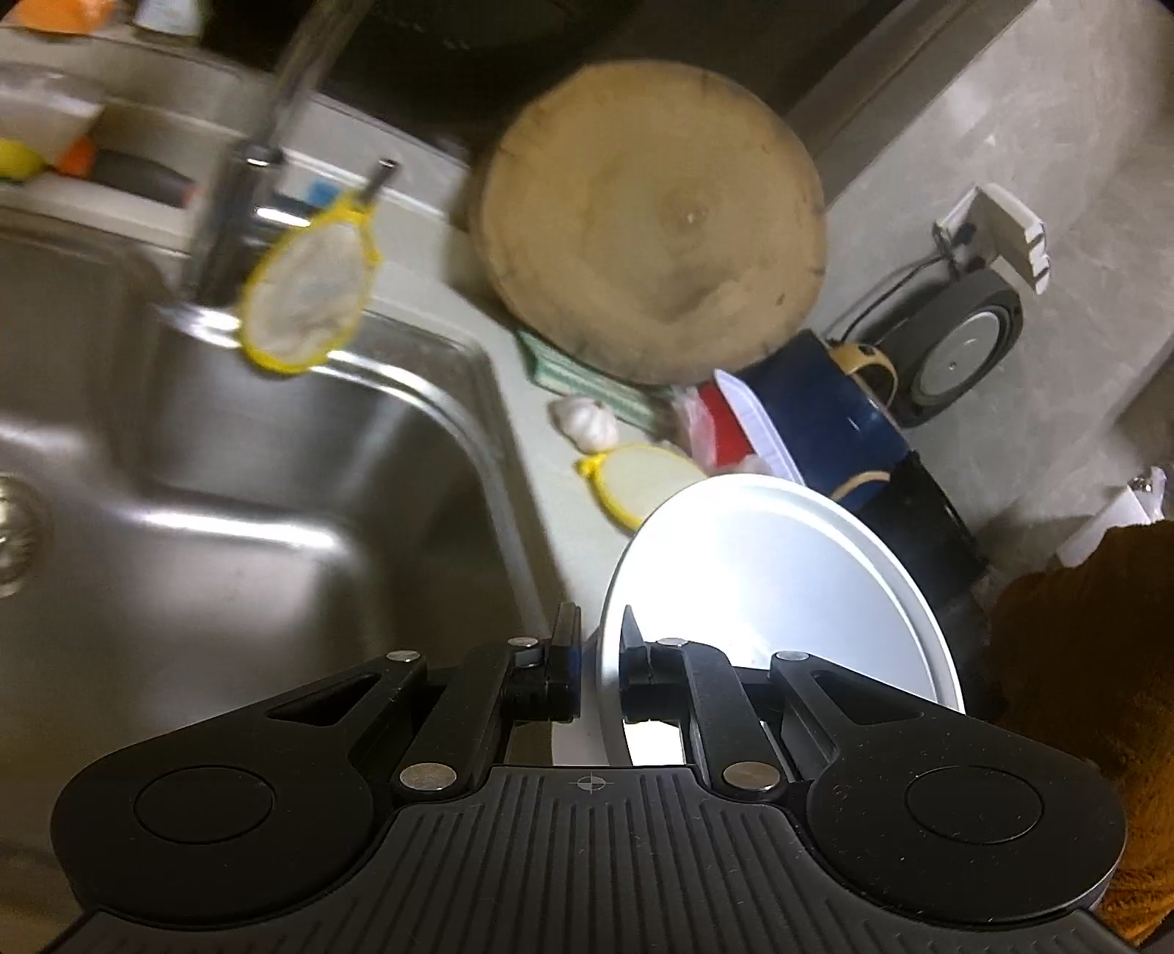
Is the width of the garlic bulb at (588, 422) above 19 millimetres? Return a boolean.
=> True
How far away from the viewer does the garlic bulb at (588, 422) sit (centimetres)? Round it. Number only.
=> 42
